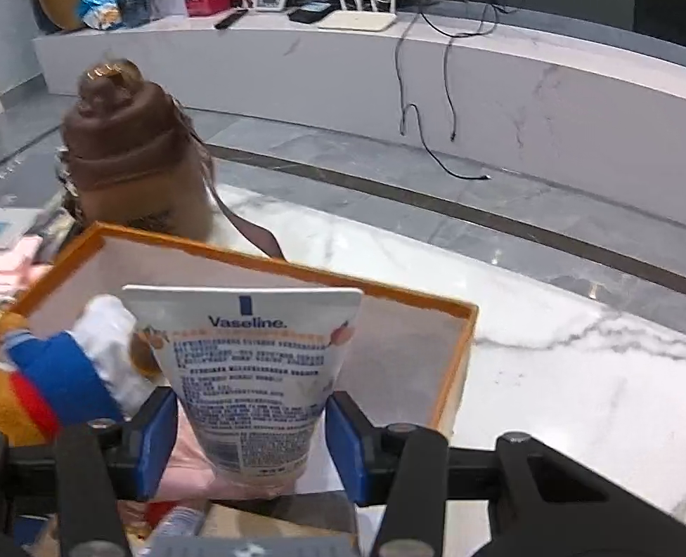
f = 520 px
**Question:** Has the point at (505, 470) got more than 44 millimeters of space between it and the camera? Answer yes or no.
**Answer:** yes

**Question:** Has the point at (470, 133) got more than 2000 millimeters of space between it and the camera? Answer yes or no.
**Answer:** no

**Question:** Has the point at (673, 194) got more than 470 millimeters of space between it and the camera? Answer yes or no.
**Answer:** yes

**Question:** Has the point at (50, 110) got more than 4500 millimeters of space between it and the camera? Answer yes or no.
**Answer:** no

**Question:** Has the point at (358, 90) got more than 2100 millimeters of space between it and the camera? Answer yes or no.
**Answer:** no

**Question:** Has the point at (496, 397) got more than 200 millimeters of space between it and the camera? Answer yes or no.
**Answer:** yes

